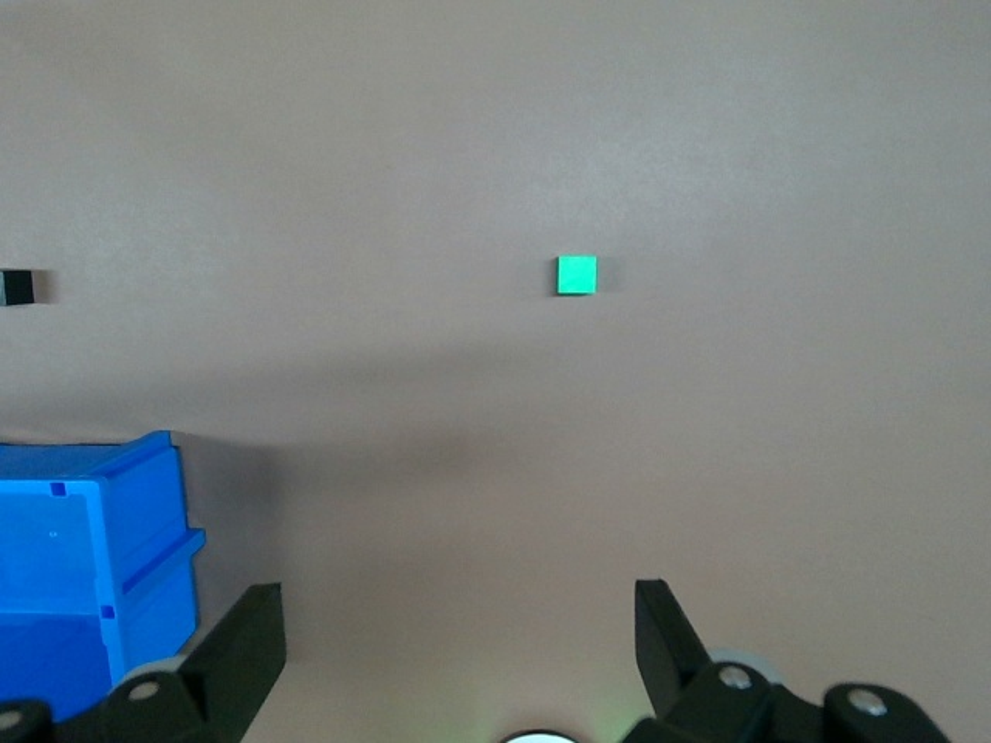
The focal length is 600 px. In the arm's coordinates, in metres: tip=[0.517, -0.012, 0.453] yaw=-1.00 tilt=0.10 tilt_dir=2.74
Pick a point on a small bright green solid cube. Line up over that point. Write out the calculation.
Small bright green solid cube: at (576, 270)
Where the gripper would land: (520, 356)
Gap right in the picture ≈ 0.054 m
Gap up in the picture ≈ 0.086 m
Picture right, in the arm's axes = (cos(yaw), sin(yaw)) = (cos(-1.00), sin(-1.00)) = (0.540, -0.841)
Picture up, in the arm's axes = (-sin(yaw), cos(yaw)) = (0.841, 0.540)
Move = gap right × picture right + gap up × picture up = 0.054 × (0.540, -0.841) + 0.086 × (0.841, 0.540) = (0.101, 0.001) m
New position = tip + move = (0.517, -0.012) + (0.101, 0.001) = (0.618, -0.011) m
Distance to move = √(0.101² + 0.001²) = 0.101 m
Lined up before the move (within 0.02 m)? 0.101 ≥ 0.02, so no
